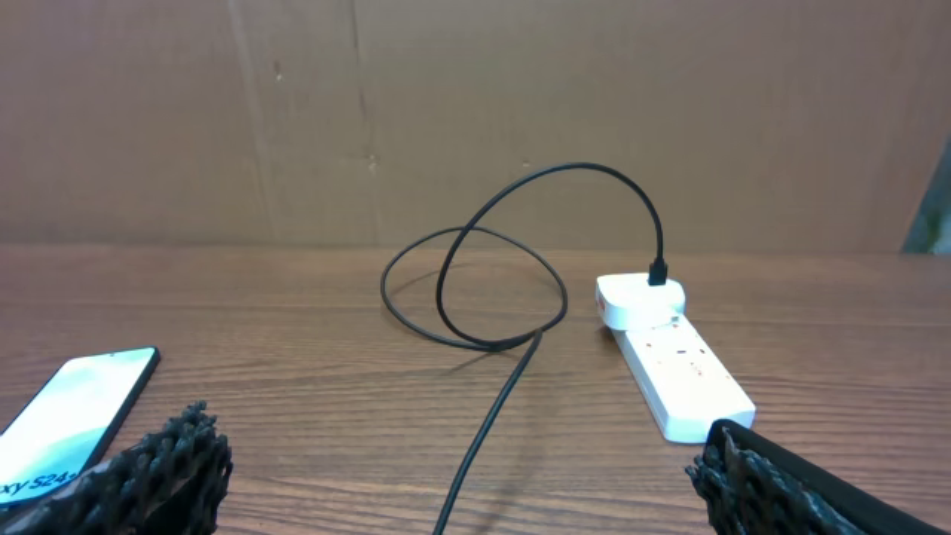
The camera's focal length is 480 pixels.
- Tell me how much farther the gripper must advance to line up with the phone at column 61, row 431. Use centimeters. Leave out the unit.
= 18.6
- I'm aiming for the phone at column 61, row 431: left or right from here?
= left
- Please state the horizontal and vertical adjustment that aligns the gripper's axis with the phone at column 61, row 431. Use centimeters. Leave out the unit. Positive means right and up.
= [-29.2, -17.7]
